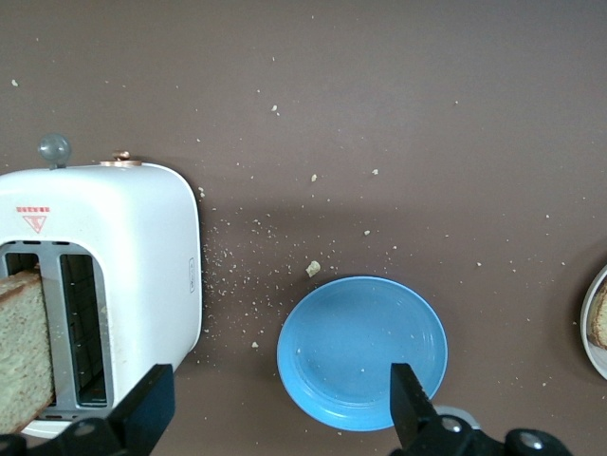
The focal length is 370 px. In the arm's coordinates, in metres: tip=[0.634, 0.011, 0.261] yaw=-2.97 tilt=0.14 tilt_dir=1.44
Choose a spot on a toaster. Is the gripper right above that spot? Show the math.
Toaster: pixel (123, 266)
Going straight down, the gripper lands at: (306, 236)
Gap right in the image: about -0.130 m
Gap up in the image: about 0.014 m (measured in the arm's xy plane; from this camera angle, the point appears below the landing spot)
Image right, in the arm's axes = (cos(yaw), sin(yaw)) = (cos(-2.97), sin(-2.97)) = (-0.985, -0.171)
Image up, in the arm's axes = (-sin(yaw), cos(yaw)) = (0.171, -0.985)
Move = gap right * image right + gap up * image up = -0.130 * (-0.985, -0.171) + 0.014 * (0.171, -0.985) = (0.130, 0.008) m
Goal = tip + move = (0.634, 0.011) + (0.130, 0.008) = (0.764, 0.019) m
Length of the move = sqrt(0.130^2 + 0.008^2) = 0.130 m
Lined up (within 0.02 m)? 0.130 >= 0.02, so no
